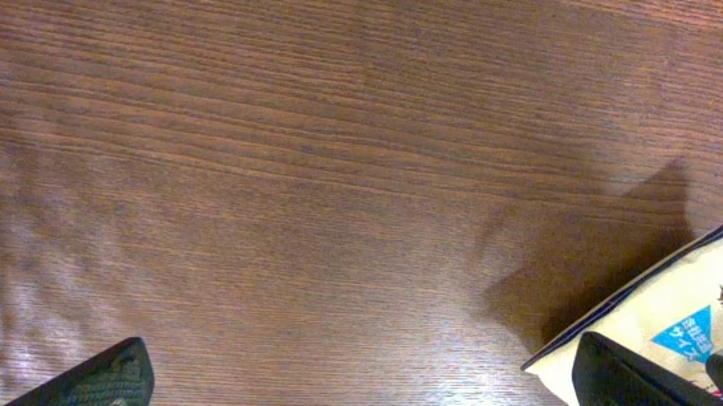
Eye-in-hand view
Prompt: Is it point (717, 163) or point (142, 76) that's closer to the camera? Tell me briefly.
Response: Point (142, 76) is closer.

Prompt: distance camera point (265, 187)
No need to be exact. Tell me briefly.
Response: That's 0.22 m.

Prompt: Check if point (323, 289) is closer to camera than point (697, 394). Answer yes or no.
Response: No

